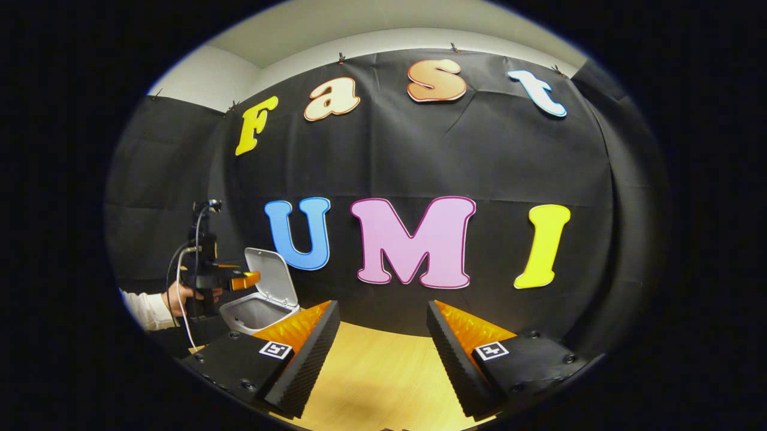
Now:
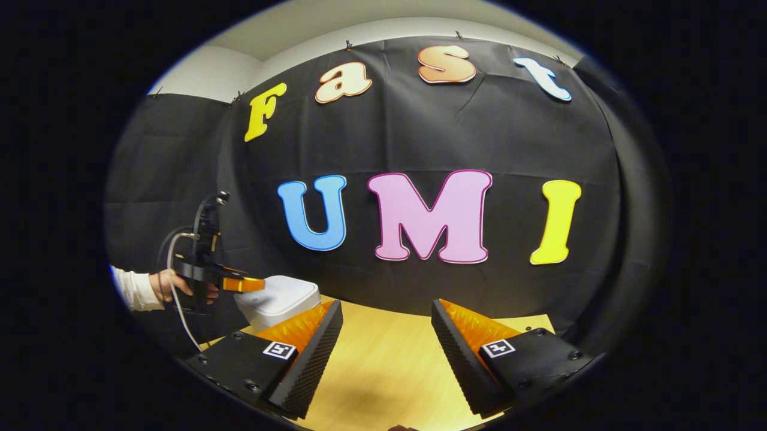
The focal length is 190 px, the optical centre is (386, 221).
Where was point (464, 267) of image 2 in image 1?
[446, 292]
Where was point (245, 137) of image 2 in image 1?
[236, 151]
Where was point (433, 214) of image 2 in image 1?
[415, 240]
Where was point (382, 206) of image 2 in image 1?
[364, 231]
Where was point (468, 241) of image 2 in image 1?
[450, 267]
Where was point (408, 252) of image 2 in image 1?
[389, 276]
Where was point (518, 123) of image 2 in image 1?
[507, 145]
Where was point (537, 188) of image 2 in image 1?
[523, 214]
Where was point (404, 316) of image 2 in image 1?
[387, 335]
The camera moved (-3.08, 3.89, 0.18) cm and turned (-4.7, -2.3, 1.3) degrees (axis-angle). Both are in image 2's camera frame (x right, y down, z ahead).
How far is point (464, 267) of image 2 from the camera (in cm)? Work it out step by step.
Match in image 1: (446, 292)
Lens distortion: too large to triangulate
Depth by eye ≈ 53.8 cm
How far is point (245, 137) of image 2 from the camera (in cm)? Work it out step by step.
Match in image 1: (236, 151)
Lens distortion: too large to triangulate
Depth by eye ≈ 71.3 cm
